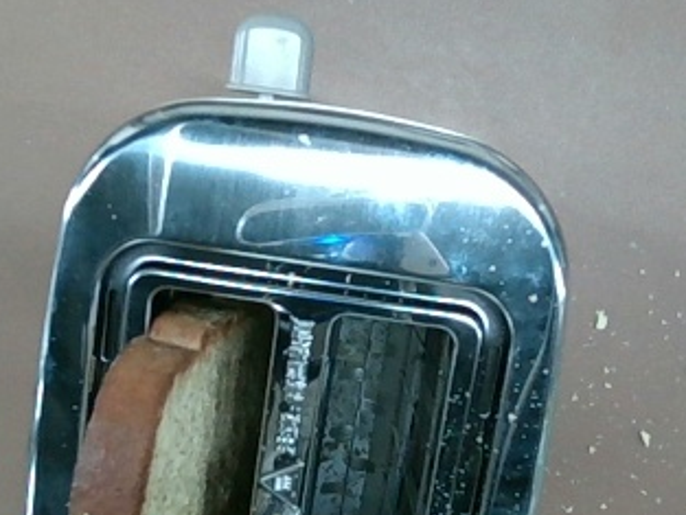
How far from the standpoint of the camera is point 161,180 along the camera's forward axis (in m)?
0.236

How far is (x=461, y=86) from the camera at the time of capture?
41.5 cm

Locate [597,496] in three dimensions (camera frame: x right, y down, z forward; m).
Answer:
(0.132, 0.124, 0.435)

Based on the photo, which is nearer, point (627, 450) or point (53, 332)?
point (53, 332)

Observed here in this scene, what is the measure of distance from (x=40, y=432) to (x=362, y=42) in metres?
0.247

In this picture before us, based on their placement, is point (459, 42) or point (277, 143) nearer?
point (277, 143)

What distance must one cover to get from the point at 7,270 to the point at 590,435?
1.007 ft

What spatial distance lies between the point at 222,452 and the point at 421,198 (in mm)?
105

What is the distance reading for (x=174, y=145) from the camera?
0.773ft

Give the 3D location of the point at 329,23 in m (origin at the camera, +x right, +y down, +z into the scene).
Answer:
(-0.007, -0.111, 0.411)

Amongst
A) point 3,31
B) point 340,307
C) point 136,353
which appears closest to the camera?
point 136,353

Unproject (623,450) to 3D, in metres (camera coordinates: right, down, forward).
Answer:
(0.144, 0.099, 0.433)

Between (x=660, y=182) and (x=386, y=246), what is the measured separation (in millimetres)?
234

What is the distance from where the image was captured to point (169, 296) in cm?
25.0

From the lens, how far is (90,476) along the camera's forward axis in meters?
0.201

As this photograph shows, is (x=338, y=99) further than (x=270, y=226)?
Yes

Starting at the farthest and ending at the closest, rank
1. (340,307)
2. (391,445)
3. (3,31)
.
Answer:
1. (3,31)
2. (391,445)
3. (340,307)

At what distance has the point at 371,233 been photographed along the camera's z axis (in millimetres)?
237

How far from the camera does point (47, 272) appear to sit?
0.423 metres

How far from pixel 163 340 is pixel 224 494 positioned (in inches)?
2.98

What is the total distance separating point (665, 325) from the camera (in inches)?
16.80

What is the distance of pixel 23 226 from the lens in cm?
42.0

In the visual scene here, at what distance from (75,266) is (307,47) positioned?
10.8 cm
